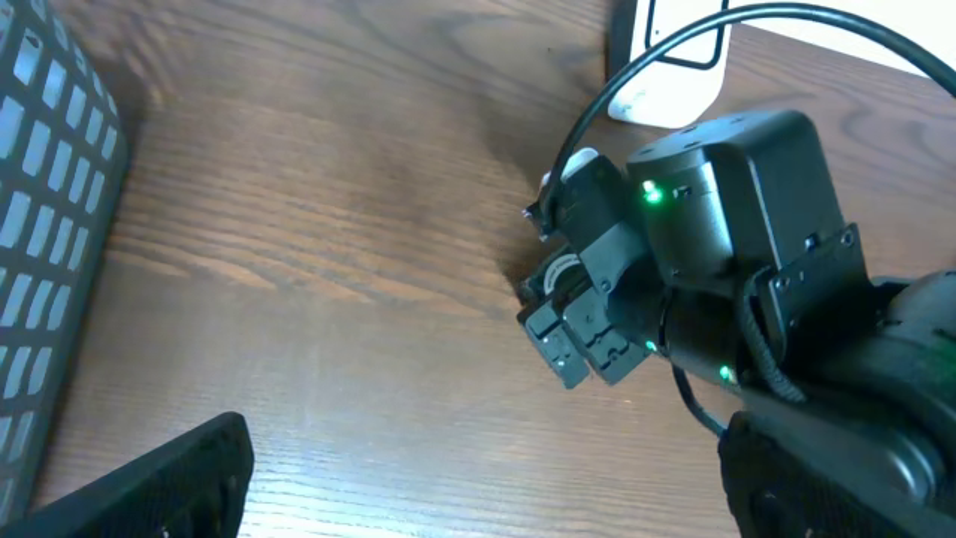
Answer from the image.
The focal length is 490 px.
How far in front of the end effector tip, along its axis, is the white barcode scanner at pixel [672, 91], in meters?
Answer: approx. 0.370 meters
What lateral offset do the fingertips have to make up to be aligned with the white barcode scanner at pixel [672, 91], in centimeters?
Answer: right: 16.4 centimeters
